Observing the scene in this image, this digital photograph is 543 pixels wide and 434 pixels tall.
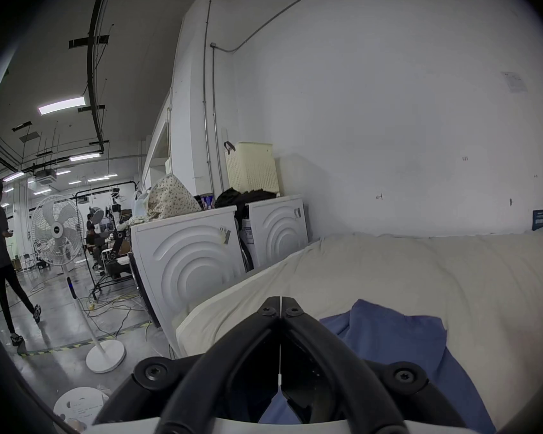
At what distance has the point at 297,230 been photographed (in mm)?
1392

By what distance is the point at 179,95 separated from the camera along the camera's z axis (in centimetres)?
191.5

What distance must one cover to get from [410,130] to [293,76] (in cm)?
117.8

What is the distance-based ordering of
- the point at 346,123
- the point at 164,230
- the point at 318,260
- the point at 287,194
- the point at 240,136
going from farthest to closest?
the point at 240,136, the point at 287,194, the point at 346,123, the point at 318,260, the point at 164,230

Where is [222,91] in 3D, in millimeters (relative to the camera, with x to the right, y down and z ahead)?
(-647, -1599, 1929)

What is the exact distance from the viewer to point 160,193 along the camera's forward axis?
763 mm

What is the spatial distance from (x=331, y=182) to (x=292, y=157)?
0.455m

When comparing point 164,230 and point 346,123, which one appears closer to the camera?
point 164,230

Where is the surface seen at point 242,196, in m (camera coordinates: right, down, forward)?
(-0.189, -0.136, 1.171)

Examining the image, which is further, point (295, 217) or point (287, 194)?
point (287, 194)

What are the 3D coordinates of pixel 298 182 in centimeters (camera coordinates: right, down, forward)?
(24.0, -31.5, 161.8)

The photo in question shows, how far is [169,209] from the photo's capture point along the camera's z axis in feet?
2.558

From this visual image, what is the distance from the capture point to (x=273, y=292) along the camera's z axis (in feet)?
2.096

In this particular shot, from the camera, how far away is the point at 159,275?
69.5 centimetres

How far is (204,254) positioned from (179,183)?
38.5cm

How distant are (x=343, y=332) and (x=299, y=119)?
1599 millimetres

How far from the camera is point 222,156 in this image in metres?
1.943

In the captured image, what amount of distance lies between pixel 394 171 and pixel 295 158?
86.6 cm

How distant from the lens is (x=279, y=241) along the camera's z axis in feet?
4.070

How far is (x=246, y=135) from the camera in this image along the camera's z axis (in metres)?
2.016

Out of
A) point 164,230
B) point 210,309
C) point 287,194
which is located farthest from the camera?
point 287,194

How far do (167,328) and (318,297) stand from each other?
0.718 m

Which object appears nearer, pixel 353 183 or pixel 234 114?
pixel 353 183
